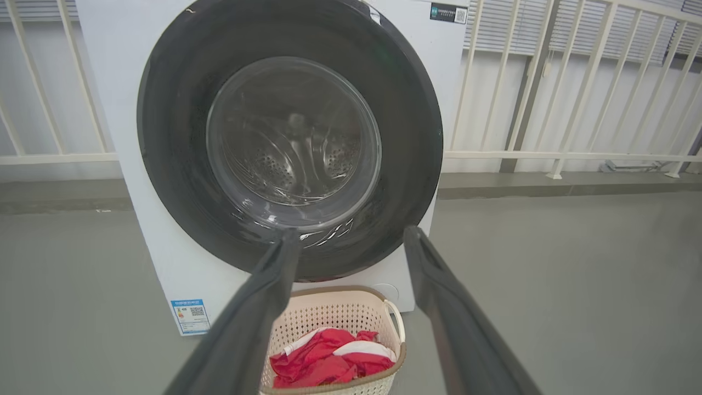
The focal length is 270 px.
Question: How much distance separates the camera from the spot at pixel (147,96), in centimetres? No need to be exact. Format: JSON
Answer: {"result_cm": 37}

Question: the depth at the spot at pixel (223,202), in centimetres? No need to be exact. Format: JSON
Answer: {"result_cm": 47}

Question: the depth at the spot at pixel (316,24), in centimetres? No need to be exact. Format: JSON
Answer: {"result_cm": 37}

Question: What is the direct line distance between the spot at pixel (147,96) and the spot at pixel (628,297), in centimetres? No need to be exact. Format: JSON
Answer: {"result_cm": 125}

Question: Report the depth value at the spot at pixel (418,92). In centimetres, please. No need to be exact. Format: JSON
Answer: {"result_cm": 41}

